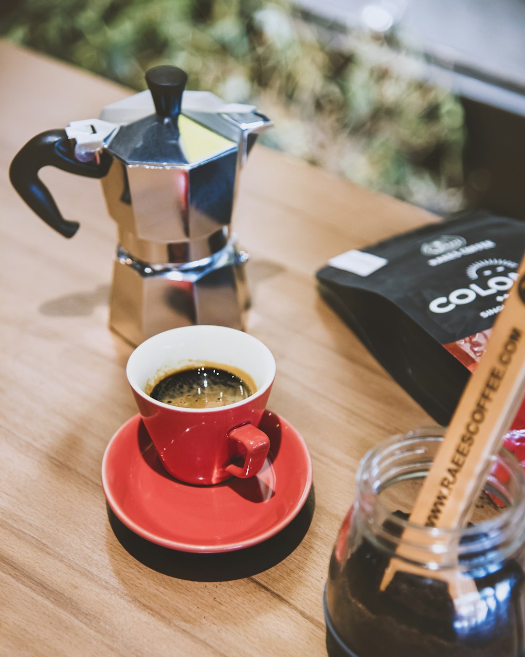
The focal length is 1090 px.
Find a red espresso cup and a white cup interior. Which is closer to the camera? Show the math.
Red espresso cup: pixel (203, 428), depth ≈ 58.4 cm
White cup interior: pixel (198, 352), depth ≈ 65.2 cm
Depths: 58.4 < 65.2
Closer: red espresso cup
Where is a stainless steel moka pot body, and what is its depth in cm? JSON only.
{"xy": [159, 199], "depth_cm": 67.0}
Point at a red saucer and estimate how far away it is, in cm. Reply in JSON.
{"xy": [212, 503], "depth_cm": 60.6}
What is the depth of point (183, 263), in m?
0.708
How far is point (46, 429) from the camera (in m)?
0.667
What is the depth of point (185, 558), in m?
0.585
